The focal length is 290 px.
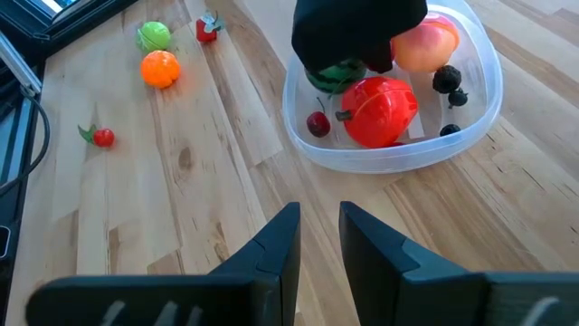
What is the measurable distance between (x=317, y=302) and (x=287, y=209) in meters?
0.164

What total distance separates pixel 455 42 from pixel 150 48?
43.0 centimetres

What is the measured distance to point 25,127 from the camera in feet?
1.685

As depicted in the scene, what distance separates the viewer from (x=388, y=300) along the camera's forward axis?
64mm

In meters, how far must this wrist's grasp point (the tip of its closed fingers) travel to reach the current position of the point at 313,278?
0.150

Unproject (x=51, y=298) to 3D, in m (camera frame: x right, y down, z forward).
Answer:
(-0.029, 0.016, 0.035)

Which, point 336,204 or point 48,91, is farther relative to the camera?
point 48,91

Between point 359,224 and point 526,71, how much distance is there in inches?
10.97

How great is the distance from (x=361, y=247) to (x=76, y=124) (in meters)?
0.544

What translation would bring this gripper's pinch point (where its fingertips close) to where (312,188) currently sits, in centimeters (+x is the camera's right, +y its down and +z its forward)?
(0.7, 0.4, 16.6)

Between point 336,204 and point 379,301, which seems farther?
point 336,204

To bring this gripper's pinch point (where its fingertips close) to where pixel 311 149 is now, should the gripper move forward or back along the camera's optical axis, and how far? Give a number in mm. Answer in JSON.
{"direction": "forward", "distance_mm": 157}

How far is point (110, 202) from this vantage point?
1.170 ft

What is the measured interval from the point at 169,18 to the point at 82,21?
260mm

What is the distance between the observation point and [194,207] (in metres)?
0.310

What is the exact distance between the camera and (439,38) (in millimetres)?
252

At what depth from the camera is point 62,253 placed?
0.345 meters

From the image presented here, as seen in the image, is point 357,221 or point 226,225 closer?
point 357,221

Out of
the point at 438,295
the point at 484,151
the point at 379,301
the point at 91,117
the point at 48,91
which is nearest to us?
the point at 438,295

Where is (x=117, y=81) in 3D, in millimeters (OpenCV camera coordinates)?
(-298, -140, 490)

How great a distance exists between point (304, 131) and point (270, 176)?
5.8 cm

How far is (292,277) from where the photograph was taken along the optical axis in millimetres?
75

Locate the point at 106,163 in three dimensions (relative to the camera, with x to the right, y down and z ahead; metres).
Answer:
(-0.255, -0.002, 0.395)

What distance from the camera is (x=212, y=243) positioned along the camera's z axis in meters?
0.284

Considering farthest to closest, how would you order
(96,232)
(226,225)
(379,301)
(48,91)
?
(48,91)
(96,232)
(226,225)
(379,301)

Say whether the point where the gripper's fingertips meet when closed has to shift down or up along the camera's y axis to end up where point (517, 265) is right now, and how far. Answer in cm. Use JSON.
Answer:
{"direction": "down", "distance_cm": 5.1}

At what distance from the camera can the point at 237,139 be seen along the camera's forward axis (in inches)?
13.10
